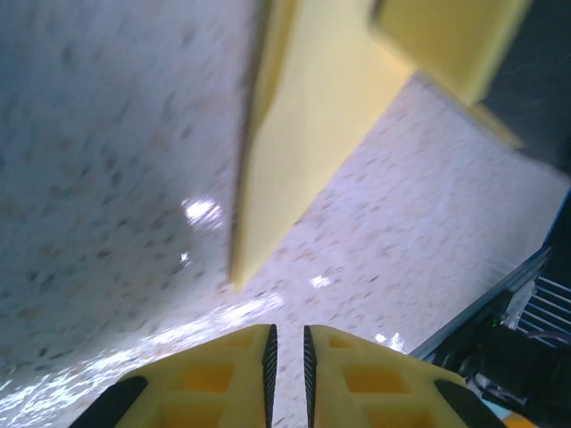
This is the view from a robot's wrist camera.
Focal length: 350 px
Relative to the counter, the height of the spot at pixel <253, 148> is 0 centimeters.
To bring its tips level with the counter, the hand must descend 3 centimeters.
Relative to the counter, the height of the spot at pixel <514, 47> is 4 centimeters.
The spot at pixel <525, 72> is 5 centimeters above the counter.
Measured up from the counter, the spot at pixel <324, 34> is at 0 centimeters.
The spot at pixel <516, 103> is 5 centimeters above the counter.
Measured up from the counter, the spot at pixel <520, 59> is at 4 centimeters.
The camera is 8 centimeters above the counter.
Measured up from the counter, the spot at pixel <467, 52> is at 3 centimeters.
